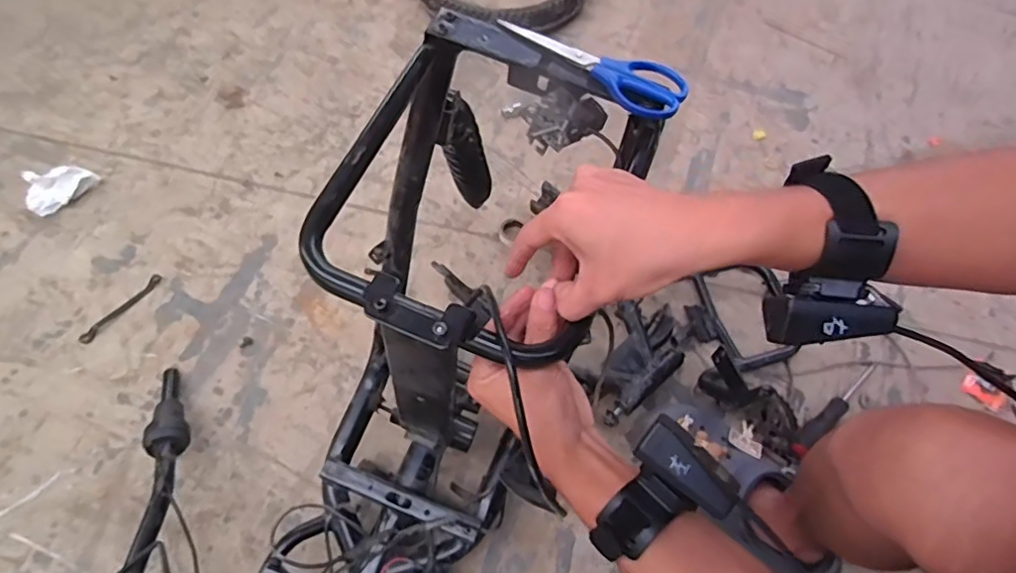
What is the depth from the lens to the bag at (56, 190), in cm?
95.6
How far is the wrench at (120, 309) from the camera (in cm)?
87.8
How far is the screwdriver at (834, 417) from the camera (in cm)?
77.4
